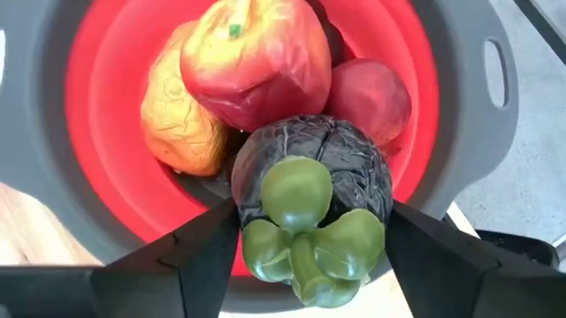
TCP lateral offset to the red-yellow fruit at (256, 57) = 19 millimeters left
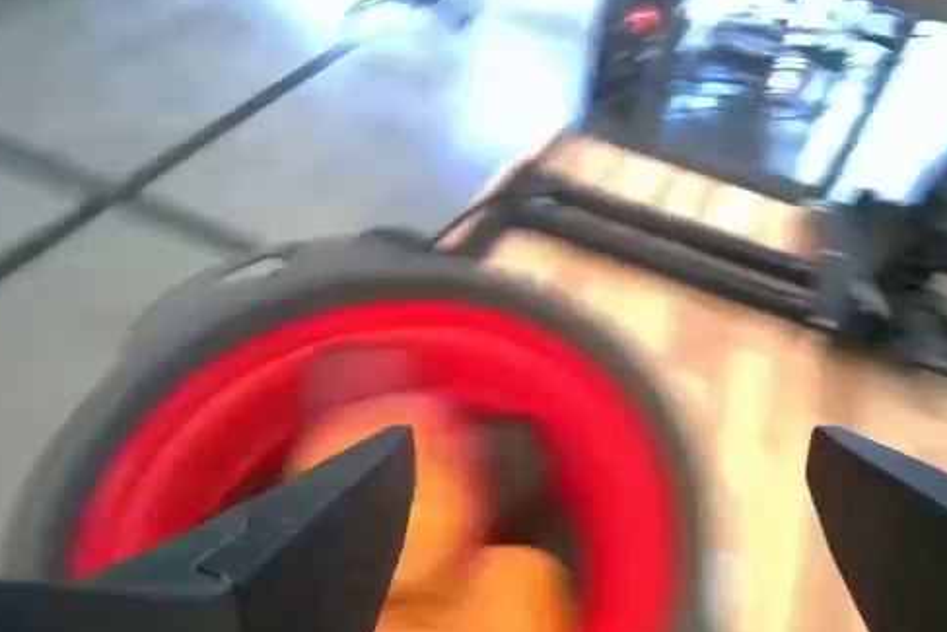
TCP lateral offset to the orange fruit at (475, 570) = 42 millimeters left
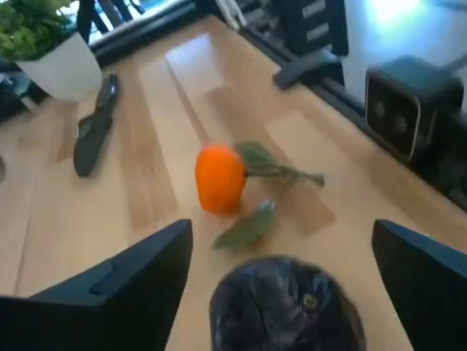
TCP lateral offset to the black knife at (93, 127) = 188 millimeters left
